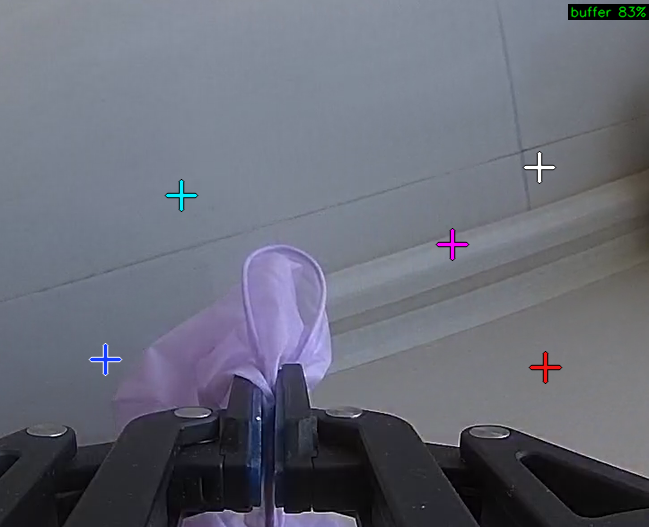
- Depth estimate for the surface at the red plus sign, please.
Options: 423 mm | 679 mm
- 423 mm
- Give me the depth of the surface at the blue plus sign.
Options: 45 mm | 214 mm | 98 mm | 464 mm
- 464 mm
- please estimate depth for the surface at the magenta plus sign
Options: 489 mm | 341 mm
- 489 mm
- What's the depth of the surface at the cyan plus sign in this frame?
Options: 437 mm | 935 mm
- 437 mm
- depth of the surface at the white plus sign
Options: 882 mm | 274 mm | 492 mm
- 492 mm
